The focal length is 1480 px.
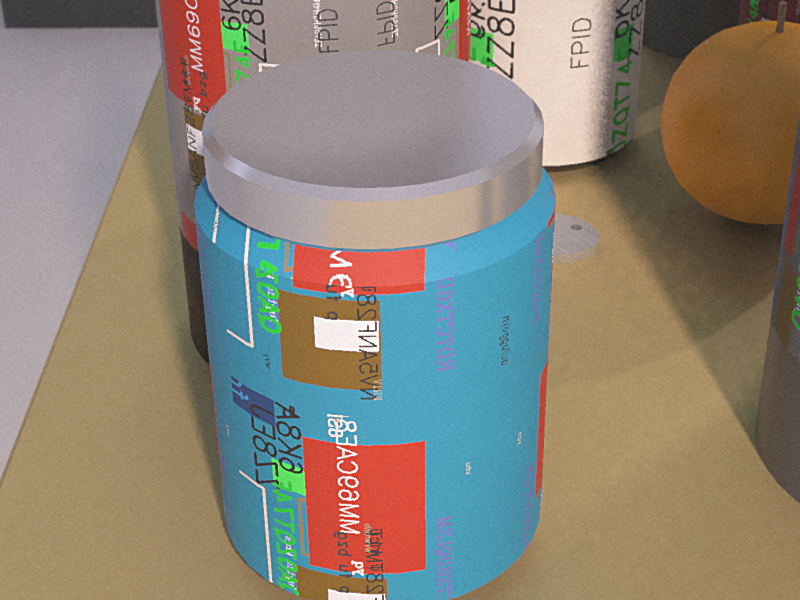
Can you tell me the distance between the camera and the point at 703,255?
1.648ft

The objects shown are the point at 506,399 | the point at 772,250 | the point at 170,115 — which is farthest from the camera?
the point at 772,250

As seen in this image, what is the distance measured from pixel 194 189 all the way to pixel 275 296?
114mm

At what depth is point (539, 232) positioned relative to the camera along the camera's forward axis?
32.2 centimetres

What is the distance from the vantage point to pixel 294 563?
1.151 feet

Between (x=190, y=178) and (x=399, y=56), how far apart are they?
3.49 inches

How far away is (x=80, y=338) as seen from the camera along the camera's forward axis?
464 mm

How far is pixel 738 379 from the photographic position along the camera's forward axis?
0.440 meters

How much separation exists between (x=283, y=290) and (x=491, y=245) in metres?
0.045

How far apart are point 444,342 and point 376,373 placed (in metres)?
0.016

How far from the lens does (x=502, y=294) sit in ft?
1.041

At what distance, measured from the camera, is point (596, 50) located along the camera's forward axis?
0.529 meters

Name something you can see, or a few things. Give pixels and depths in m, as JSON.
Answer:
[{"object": "jar", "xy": [377, 321], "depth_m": 0.308}]

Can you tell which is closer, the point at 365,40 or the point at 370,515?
the point at 370,515

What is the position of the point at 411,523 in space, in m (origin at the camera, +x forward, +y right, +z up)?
(0.338, 0.003, -0.051)

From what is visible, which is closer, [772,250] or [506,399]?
[506,399]

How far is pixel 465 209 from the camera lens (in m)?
0.304

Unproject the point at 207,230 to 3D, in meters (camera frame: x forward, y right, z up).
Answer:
(0.323, -0.042, 0.015)
